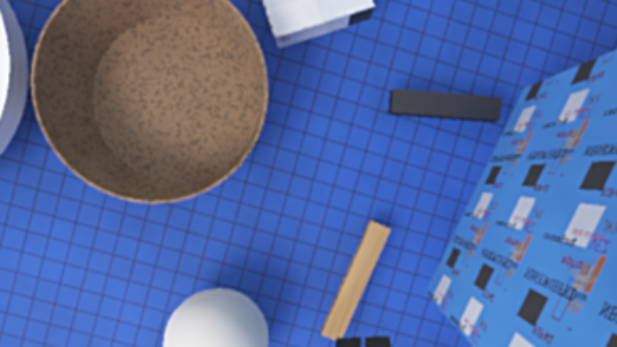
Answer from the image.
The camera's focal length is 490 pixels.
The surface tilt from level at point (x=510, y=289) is 90 degrees.
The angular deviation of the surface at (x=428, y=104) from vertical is 89 degrees.
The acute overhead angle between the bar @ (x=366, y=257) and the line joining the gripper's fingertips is 63 degrees.
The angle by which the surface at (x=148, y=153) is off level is 0 degrees.
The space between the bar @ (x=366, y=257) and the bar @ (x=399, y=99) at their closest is 7.6 cm.
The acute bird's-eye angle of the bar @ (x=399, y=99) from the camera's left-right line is 4 degrees.
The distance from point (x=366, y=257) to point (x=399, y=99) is 11.2 cm.
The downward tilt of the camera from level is 89 degrees.
